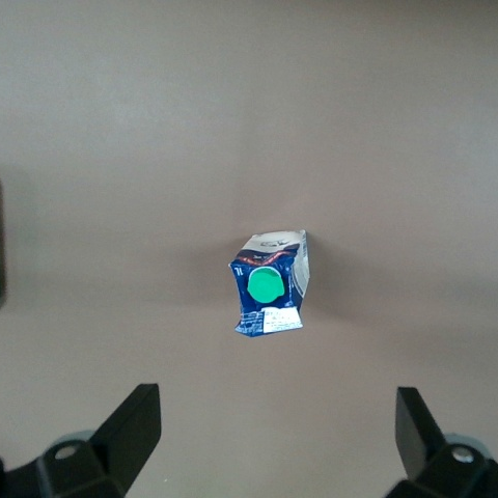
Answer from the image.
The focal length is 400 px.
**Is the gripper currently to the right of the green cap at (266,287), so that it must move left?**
Yes.

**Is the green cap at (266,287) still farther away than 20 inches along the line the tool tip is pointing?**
No.

